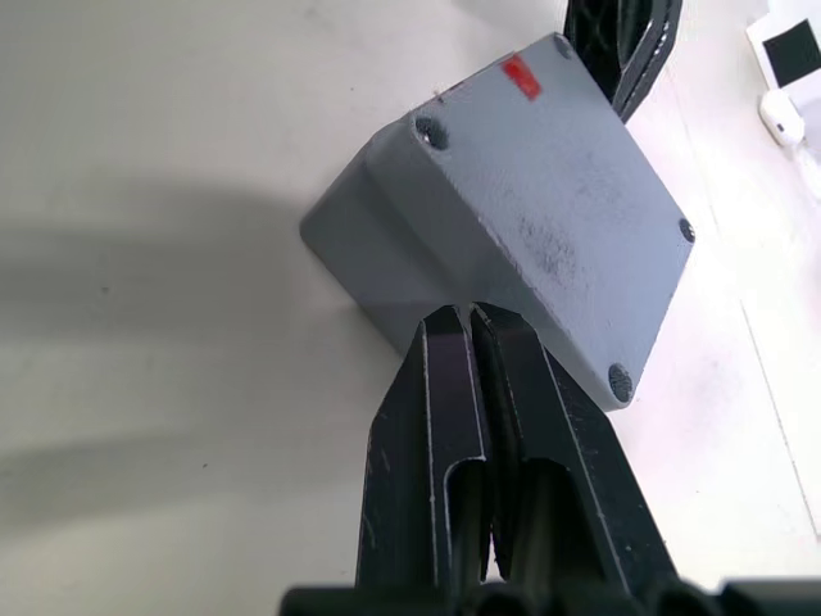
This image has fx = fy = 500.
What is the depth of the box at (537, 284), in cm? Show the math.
True span ≈ 7.3 cm
Endpoints: (413, 109), (624, 406)
Span in the image = sqrt((624 - 413)^2 + (406 - 109)^2) = 364 px
Distance from the camera = focal length * true span / span in the image = 500 * 7.3 / 364 = 10.0 cm
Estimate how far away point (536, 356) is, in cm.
8.0
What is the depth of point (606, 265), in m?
0.116
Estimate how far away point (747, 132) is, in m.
0.397
